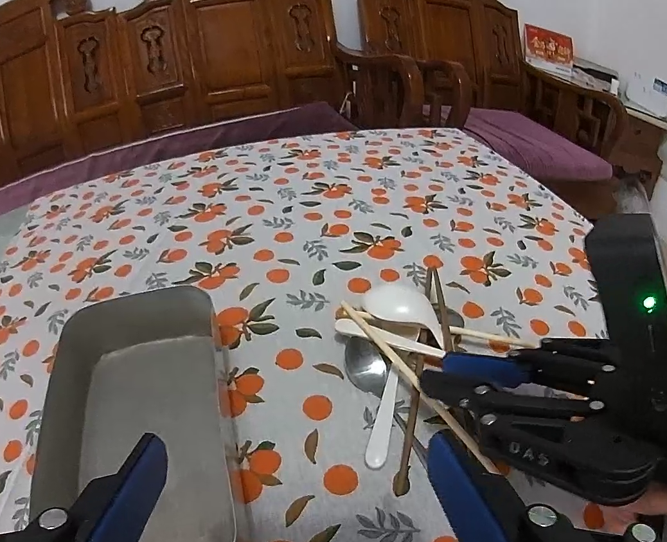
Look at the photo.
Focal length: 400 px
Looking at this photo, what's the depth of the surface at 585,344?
about 20.6 centimetres
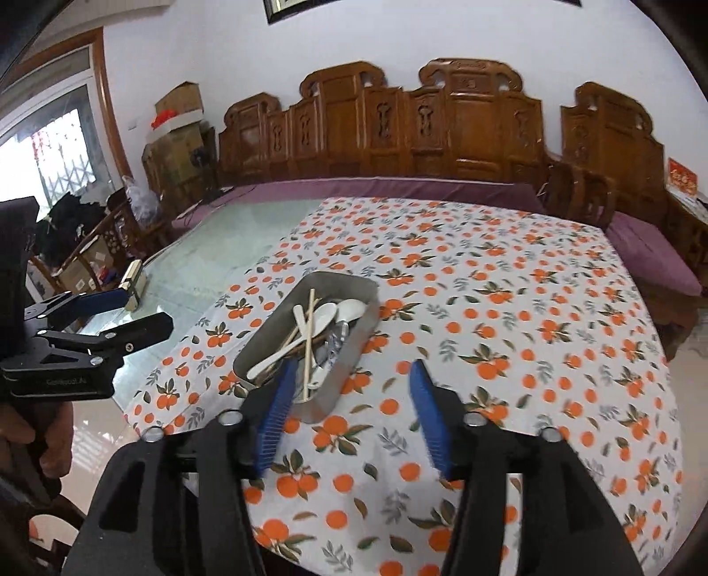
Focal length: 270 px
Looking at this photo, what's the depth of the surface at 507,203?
about 91.3 centimetres
